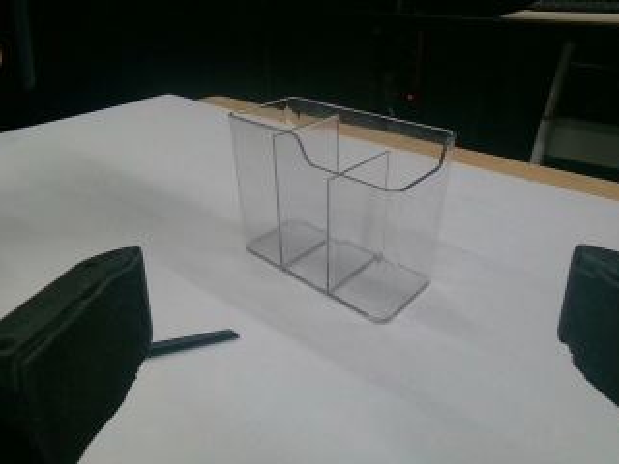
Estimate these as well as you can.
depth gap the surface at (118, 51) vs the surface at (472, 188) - 80 centimeters.
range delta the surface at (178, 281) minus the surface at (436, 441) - 10 centimeters.
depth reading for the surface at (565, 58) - 137 centimeters.
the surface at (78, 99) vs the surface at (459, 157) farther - The surface at (78, 99).
